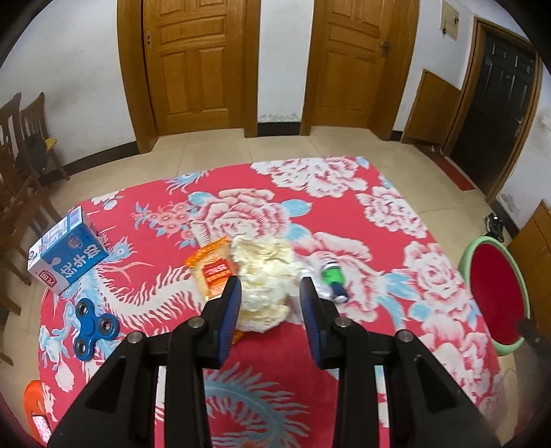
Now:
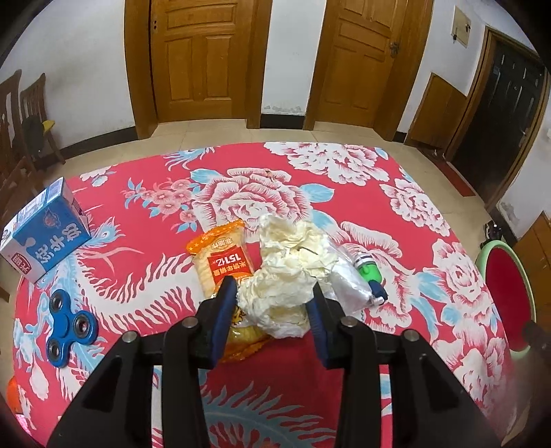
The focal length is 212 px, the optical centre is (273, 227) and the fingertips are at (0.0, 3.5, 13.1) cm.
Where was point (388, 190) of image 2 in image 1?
[364, 199]
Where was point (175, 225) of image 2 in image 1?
[178, 242]
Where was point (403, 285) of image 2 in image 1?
[370, 285]
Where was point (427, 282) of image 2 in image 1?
[396, 282]
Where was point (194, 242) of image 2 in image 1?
[191, 257]
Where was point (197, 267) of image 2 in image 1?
[194, 276]
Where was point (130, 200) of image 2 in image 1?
[138, 222]
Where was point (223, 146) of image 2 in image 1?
[215, 169]
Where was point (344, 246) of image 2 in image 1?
[316, 254]
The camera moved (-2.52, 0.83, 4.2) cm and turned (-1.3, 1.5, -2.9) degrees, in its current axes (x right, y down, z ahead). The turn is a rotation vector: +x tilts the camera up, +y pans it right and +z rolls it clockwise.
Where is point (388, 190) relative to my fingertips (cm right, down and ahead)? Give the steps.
Match in image 1: (364, 199)
Lens distortion: too large to triangulate
Depth ≈ 25.2 cm
Right of the camera ≈ 15.5 cm
Down from the camera ≈ -5.0 cm
Offset = (right, down, depth) − fingertips = (15.5, -5.0, 25.2) − (0.0, 3.5, 13.1) = (15.5, -8.5, 12.1) cm
Between the fingers? no
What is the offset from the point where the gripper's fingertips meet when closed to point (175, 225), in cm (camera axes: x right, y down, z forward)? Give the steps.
Match in image 1: (178, 242)
Lens distortion: small
Without the rotation = (178, 242) rotated by (1.3, -1.5, 2.9) degrees = (171, 232)
Shift in y = 232 − 225 = 7 px, too small to triangulate
Depth ≈ 18.2 cm
Right of the camera ≈ -9.1 cm
Down from the camera ≈ -0.2 cm
Offset = (right, down, depth) − fingertips = (-9.1, -0.2, 18.2) − (0.0, 3.5, 13.1) = (-9.1, -3.7, 5.1) cm
Between the fingers? no
